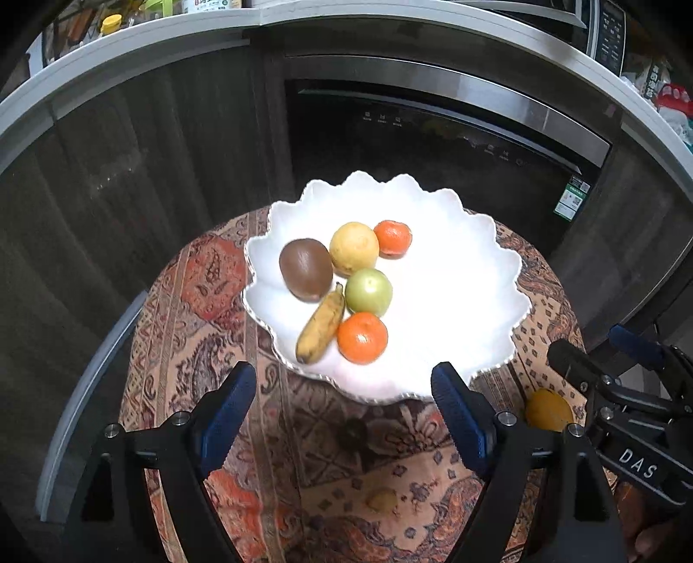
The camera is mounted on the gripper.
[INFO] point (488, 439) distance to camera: 6.4cm
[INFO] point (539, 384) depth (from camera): 22.7cm
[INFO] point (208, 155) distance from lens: 37.5cm
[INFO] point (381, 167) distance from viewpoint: 46.8cm
